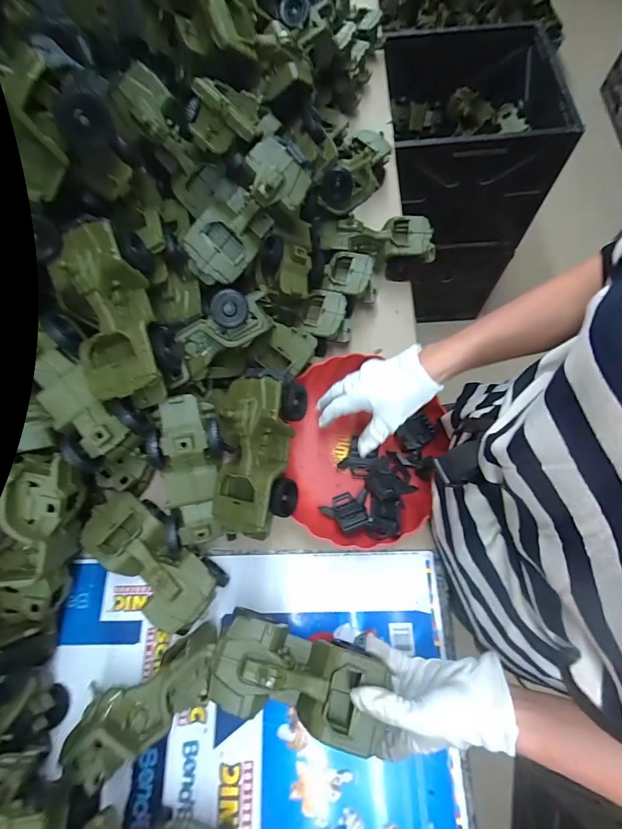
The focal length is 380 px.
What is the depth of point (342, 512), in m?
0.472
